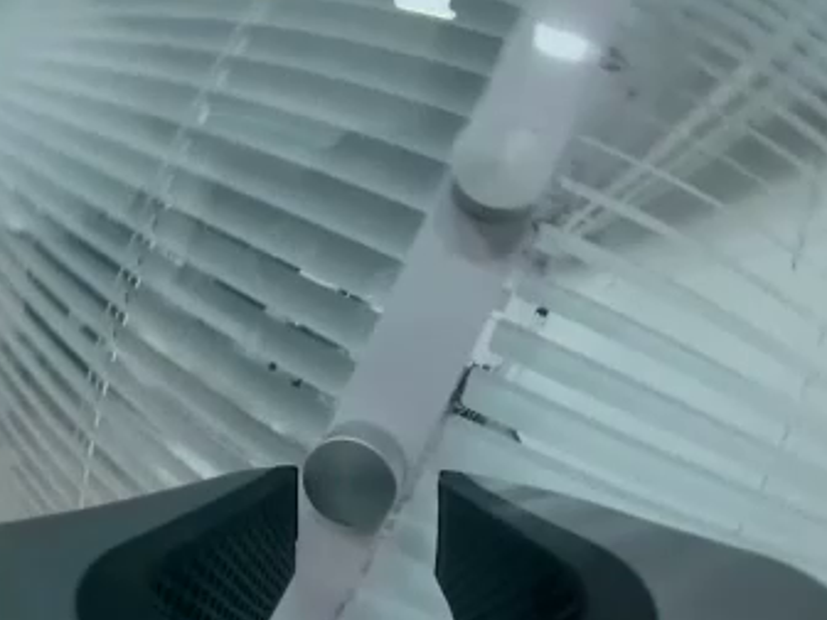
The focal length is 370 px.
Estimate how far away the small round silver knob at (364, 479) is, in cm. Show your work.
Real span ≈ 2.9 cm
Edge pixels: (311, 453), (397, 496)
Apparent span = sqrt((397 - 311)^2 + (496 - 453)^2) = 96 px
Depth = focal length * real span / apparent span = 370 * 2.9 / 96 = 11.2 cm
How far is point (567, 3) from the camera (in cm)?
10.6
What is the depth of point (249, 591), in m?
0.072
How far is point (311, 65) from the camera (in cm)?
16.8
